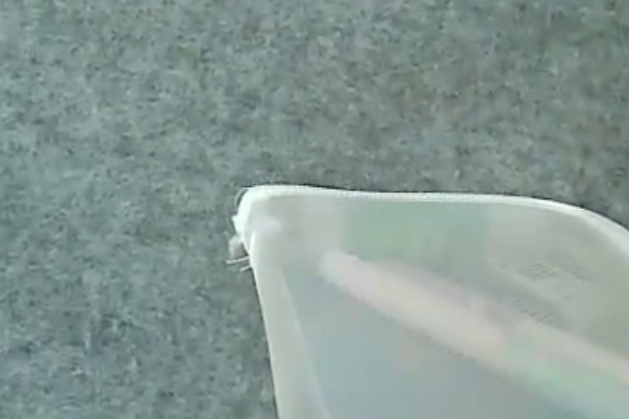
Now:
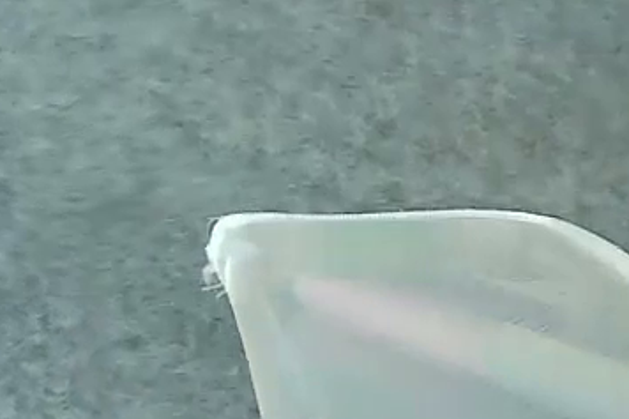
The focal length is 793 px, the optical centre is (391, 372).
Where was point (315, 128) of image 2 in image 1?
[189, 110]
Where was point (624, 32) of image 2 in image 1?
out of view
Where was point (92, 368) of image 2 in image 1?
out of view
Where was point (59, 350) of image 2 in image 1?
out of view
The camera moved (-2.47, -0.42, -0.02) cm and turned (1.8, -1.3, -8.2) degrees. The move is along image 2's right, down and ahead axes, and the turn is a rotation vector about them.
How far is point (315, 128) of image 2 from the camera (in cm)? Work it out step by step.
In image 1: (189, 110)
Lens distortion: small
Without the rotation = (189, 110) rotated by (-1.8, 1.3, 8.2) degrees = (247, 114)
Disparity in x = 247 - 315 = -68 px
Pixels from centre = 247 - 391 = -144 px
Depth = (focal length × move right - pixels from centre × move ahead) / disparity = (793 × (-2.47) - (-144) × (-0.02)) / (-68) = (-1958.71 - 2.88) / (-68) = -1961.59 / (-68) = 28.8 cm
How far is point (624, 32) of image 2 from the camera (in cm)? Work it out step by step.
In image 1: out of view, so can't triangulate
Depth ≈ 29.9 cm
